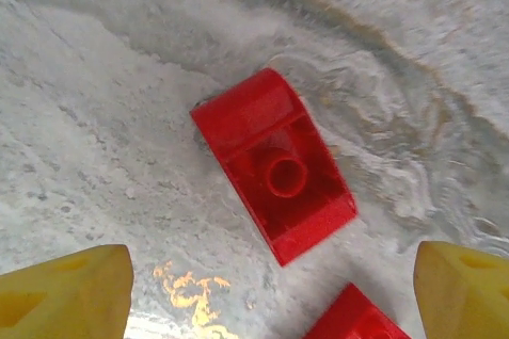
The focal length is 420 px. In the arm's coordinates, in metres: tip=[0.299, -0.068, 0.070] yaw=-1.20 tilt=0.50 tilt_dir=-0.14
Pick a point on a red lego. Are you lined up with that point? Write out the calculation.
Red lego: at (258, 130)
Going straight down, the gripper lands at: (228, 205)
Gap right in the picture ≈ 0.005 m
Gap up in the picture ≈ 0.028 m
Picture right, in the arm's axes = (cos(yaw), sin(yaw)) = (cos(-1.20), sin(-1.20)) = (0.362, -0.932)
Picture up, in the arm's axes = (-sin(yaw), cos(yaw)) = (0.932, 0.362)
Move = gap right × picture right + gap up × picture up = 0.005 × (0.362, -0.932) + 0.028 × (0.932, 0.362) = (0.028, 0.005) m
Target = tip + move = (0.299, -0.068) + (0.028, 0.005) = (0.327, -0.063) m
Distance to move = √(0.028² + 0.005²) = 0.028 m
Lined up (within 0.02 m)? 0.028 ≥ 0.02, so no
